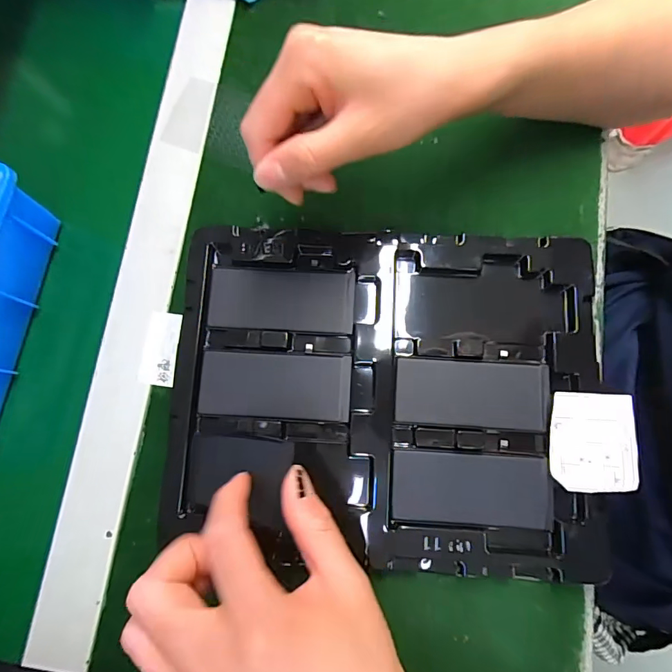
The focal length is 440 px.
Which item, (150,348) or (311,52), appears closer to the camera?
(311,52)

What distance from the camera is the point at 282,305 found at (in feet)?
1.00

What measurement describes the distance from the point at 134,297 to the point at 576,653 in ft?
1.19

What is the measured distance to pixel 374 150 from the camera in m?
0.22

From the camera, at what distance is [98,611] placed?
274 mm

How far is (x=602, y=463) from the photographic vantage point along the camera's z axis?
0.27 metres

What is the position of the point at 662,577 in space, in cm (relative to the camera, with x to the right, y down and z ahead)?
(22.9, 16.9, 30.9)

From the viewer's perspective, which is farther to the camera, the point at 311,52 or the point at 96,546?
the point at 96,546

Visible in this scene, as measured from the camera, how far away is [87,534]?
0.931 ft

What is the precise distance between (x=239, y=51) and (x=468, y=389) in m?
0.31

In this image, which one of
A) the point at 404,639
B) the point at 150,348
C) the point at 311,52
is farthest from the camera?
the point at 150,348

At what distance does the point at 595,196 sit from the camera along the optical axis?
0.32 m

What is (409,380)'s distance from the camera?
294 millimetres

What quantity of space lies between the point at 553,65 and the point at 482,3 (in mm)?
172

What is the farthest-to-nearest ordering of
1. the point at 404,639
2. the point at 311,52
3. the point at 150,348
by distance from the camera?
the point at 150,348, the point at 404,639, the point at 311,52

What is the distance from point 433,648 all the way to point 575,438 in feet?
0.51

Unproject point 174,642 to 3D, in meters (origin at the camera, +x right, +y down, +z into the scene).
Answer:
(-0.065, 0.123, 0.177)

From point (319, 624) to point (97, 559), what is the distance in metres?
0.17

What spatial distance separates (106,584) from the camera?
0.28 metres

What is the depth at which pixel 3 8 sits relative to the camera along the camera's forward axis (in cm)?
46.7

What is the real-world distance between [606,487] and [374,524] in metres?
0.14

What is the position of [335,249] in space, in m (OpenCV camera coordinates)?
(0.000, -0.061, 0.311)
